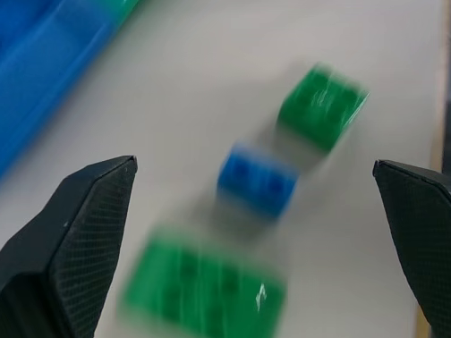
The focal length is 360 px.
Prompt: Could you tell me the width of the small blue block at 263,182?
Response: 2.3 cm

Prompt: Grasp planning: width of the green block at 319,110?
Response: 3.3 cm

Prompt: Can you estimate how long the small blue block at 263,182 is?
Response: 3.3 cm

